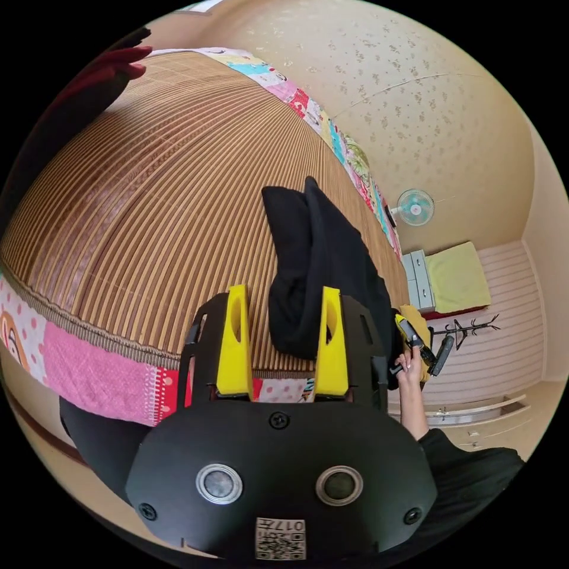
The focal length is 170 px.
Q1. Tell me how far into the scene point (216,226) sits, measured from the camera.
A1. I'd say 0.182 metres.

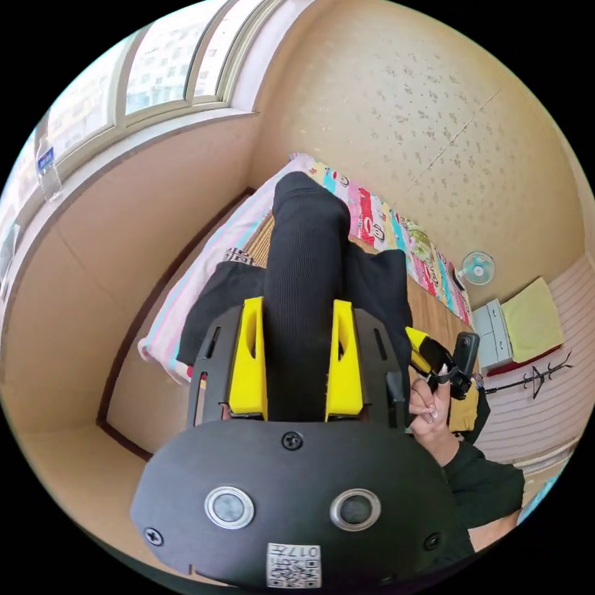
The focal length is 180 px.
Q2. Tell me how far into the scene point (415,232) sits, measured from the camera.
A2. I'd say 1.320 metres.

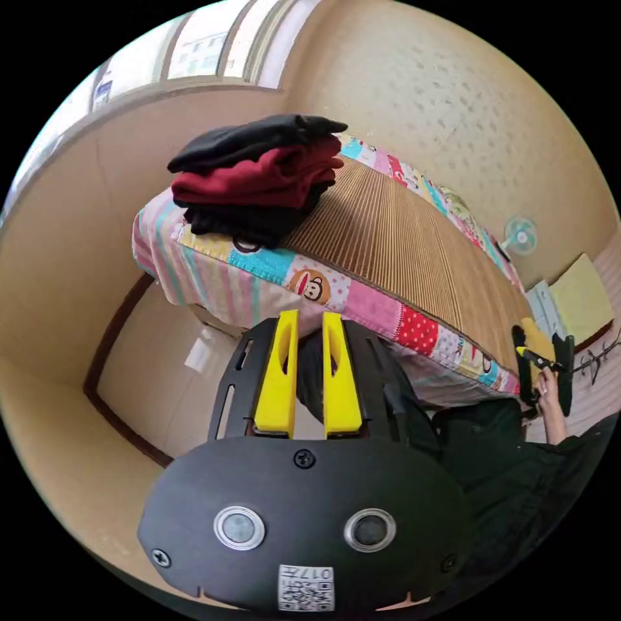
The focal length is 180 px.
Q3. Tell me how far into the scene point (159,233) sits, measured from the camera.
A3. I'd say 0.273 metres.

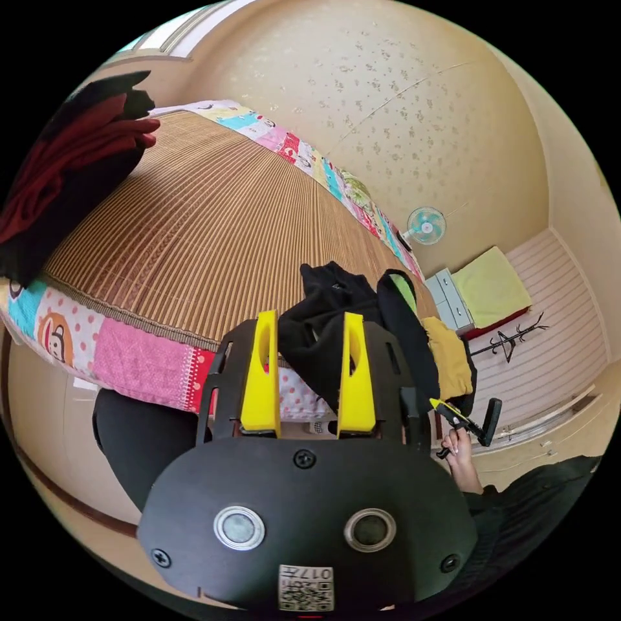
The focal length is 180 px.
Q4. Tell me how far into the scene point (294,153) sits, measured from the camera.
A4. I'd say 0.789 metres.

